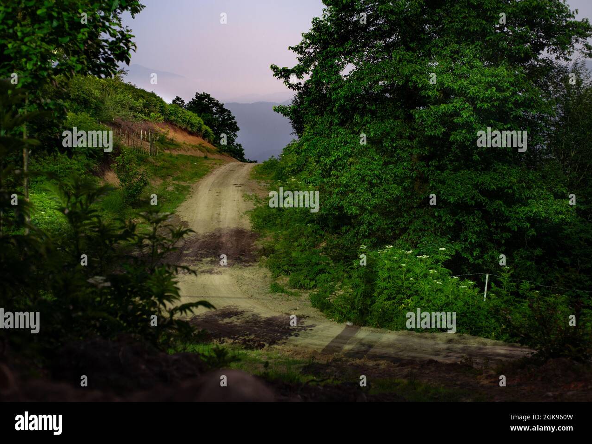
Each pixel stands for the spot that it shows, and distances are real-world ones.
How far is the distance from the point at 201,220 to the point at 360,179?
1212cm

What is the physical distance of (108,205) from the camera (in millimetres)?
22457

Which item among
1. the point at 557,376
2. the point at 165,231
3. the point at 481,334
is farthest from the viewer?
the point at 165,231

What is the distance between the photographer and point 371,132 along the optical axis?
15.7 meters

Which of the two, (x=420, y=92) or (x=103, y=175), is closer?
(x=420, y=92)

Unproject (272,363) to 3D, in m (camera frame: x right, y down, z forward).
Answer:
(-0.53, 3.15, 8.77)

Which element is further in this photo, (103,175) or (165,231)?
(103,175)

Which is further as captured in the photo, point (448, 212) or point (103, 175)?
point (103, 175)

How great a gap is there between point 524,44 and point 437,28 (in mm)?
3815

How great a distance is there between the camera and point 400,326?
39.3ft

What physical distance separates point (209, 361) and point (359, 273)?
10749 millimetres

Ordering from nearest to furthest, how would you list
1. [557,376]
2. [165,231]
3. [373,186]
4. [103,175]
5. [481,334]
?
[557,376], [481,334], [373,186], [165,231], [103,175]

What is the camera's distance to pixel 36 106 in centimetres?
705

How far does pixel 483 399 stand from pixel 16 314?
6.33m

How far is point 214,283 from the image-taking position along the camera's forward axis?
16.5 m

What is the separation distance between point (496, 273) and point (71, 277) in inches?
690

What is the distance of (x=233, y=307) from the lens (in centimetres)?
1417

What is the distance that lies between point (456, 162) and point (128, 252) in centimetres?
1452

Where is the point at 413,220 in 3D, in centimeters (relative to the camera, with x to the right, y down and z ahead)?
(482, -8, 1625)

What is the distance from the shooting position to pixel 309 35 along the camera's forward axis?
56.2ft

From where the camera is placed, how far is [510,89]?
46.1ft

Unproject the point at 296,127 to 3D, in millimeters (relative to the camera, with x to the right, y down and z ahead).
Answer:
(29, -6984, 29189)

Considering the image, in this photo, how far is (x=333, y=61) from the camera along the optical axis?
53.3 ft
